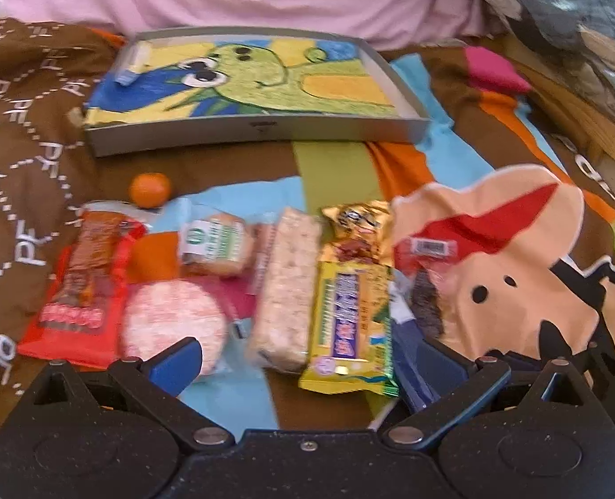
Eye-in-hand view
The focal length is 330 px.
### Straight-line distance, the round pink cracker at (171,318) to the pale rice bar at (287,287)?
A) 117 millimetres B) 79 millimetres C) 53 millimetres D) 36 millimetres
B

### The round pink cracker at (171,318) — depth?
A) 80 millimetres B) 51 millimetres C) 198 millimetres D) 126 millimetres
C

### What depth would a depth sensor at the camera report for the grey tray at (260,130)?
A) 85 millimetres B) 157 millimetres C) 530 millimetres D) 288 millimetres
D

### Figure out whether the small orange fruit at (149,189) or the red packet at (79,291) is nearer the camera.
A) the red packet B) the small orange fruit
A

### Please report the distance between the lens and the pale rice bar at (287,287).
A) 30 millimetres B) 113 millimetres C) 58 millimetres D) 219 millimetres
D

